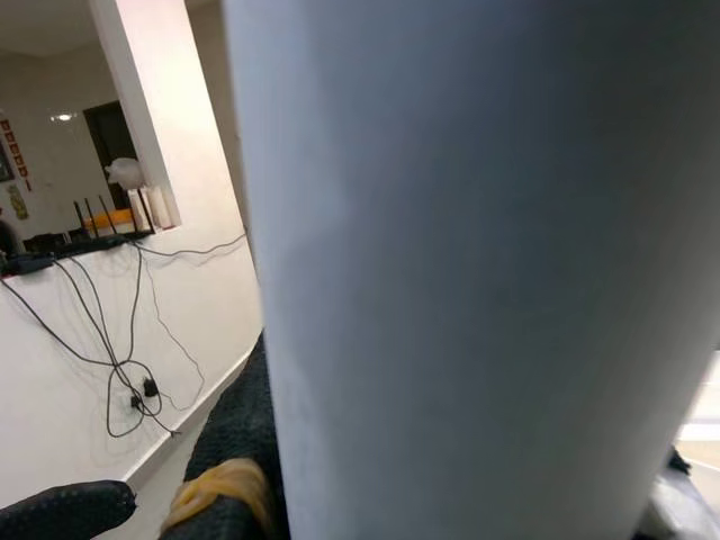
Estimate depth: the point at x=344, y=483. about 6.1 centimeters
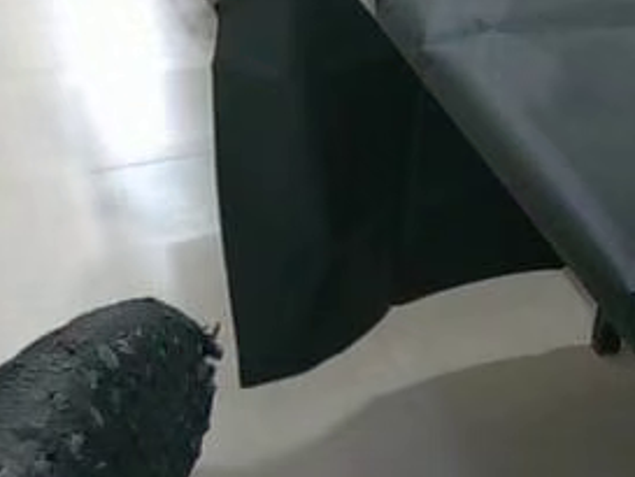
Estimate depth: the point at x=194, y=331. about 10.1 centimeters
